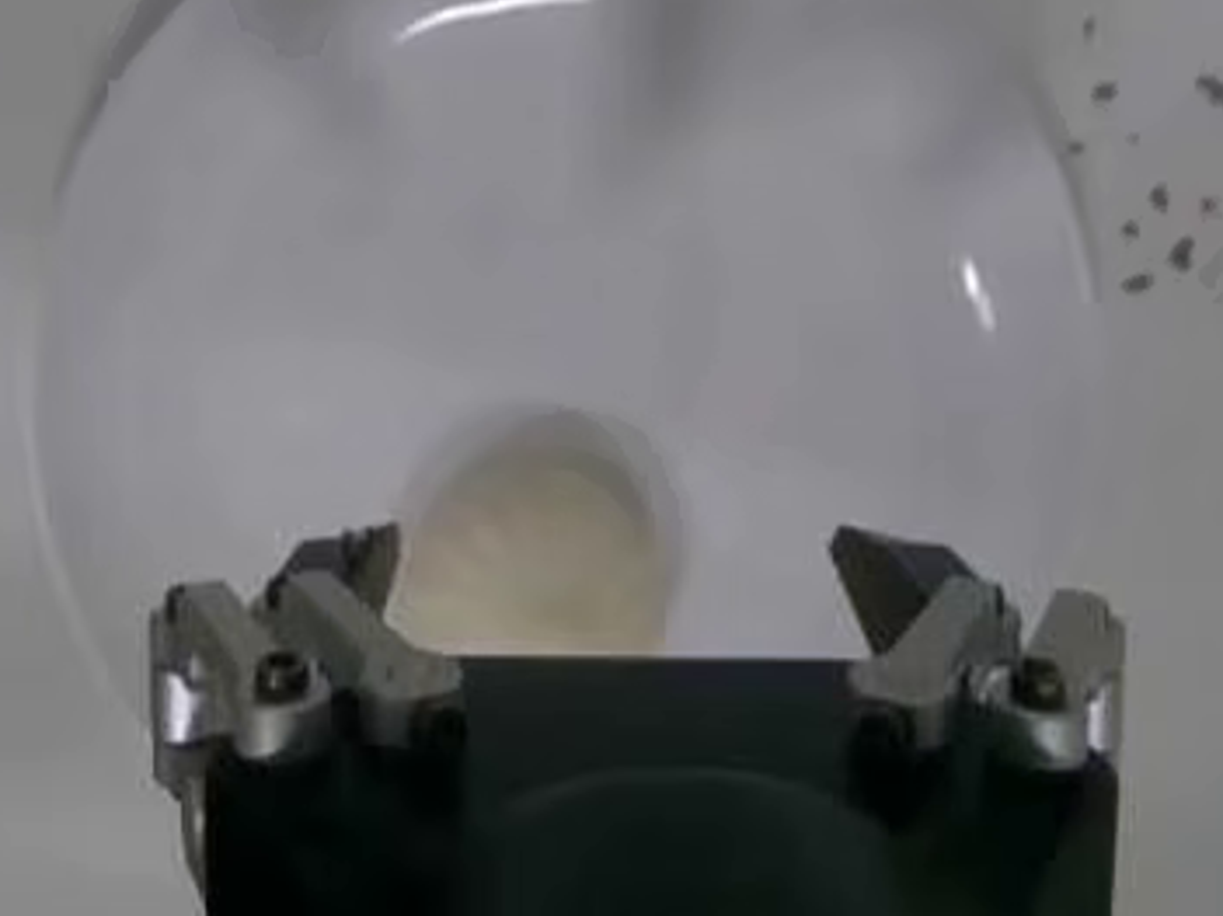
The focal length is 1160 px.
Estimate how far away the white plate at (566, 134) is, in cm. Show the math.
Real span ≈ 30.6 cm
Opposite edges: (54, 270), (1074, 228)
Span in the image = sqrt((1074 - 54)^2 + (270 - 228)^2) = 1021 px
Distance from the camera = focal length * real span / span in the image = 1160 * 30.6 / 1021 = 34.8 cm
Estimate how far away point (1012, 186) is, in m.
0.362
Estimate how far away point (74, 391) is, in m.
0.323
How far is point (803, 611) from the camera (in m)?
0.375
